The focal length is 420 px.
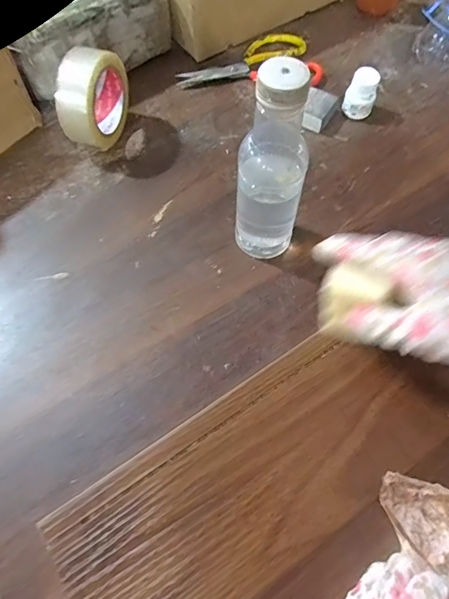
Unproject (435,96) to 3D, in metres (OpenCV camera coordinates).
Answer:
(0.301, -0.289, 0.596)

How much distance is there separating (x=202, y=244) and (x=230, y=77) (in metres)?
0.284

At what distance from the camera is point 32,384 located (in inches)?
16.55

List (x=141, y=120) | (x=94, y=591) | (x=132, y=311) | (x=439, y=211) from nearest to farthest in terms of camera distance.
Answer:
(x=94, y=591), (x=132, y=311), (x=439, y=211), (x=141, y=120)

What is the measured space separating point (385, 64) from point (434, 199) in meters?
0.258

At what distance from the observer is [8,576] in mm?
343

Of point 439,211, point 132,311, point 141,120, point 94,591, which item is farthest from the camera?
point 141,120

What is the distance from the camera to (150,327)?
44.1 cm

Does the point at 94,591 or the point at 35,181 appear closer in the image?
the point at 94,591

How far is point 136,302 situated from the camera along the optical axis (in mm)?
455

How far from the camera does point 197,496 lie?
31.2cm

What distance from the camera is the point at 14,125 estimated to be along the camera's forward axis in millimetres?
528

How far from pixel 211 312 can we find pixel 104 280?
0.125m

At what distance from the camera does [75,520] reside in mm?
310

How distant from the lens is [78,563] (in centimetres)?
29.6

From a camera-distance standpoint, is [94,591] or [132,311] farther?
[132,311]

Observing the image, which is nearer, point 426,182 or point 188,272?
point 188,272

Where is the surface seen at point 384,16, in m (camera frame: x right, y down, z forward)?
(0.256, -0.451, 0.668)

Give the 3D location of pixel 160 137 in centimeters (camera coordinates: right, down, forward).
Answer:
(-8.5, -21.7, 56.1)

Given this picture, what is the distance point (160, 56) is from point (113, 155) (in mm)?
210

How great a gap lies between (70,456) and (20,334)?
14.0 centimetres

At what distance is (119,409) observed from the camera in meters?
0.405

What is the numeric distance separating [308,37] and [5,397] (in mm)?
662
